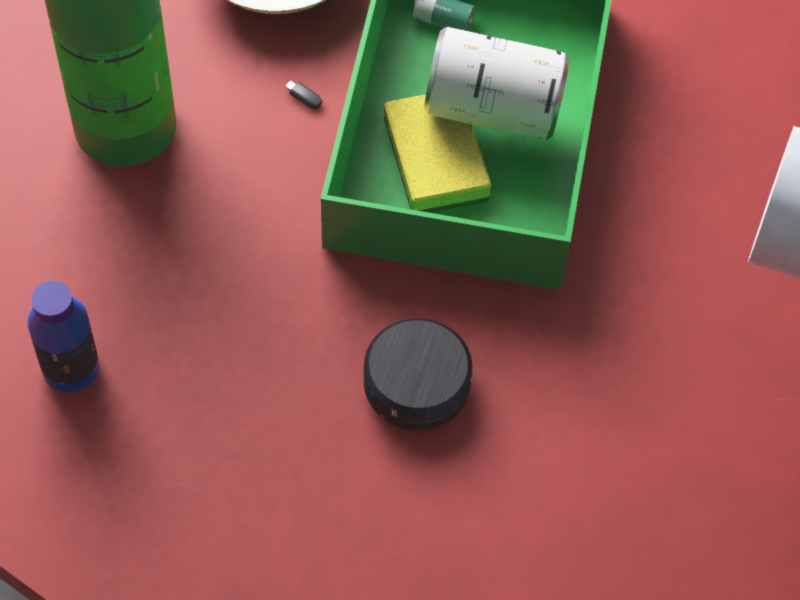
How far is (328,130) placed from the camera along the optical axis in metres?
1.596

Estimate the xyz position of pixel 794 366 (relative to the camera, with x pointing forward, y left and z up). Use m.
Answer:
(1.491, -0.317, -0.053)

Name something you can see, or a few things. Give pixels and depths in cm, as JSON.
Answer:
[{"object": "can", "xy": [417, 374], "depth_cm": 144.0}, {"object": "bottle", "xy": [62, 338], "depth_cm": 139.5}]

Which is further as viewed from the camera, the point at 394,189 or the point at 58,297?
the point at 394,189

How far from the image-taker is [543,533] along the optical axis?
55.67 inches

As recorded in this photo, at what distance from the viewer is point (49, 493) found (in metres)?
1.421

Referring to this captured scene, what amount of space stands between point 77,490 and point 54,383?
90 millimetres

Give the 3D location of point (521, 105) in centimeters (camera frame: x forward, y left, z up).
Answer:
(151.7, -9.9, 15.9)

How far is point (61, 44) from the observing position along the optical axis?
57.09 inches

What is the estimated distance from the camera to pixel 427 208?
154.5 cm

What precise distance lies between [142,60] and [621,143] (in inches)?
16.48

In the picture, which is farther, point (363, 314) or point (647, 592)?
point (363, 314)

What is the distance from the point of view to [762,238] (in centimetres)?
130.5

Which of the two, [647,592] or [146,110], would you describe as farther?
[146,110]

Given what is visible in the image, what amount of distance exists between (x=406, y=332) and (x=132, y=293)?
23.1 cm

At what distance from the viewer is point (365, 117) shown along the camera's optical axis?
160.1cm

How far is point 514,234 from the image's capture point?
1463 millimetres

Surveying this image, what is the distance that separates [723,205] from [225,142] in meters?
0.426
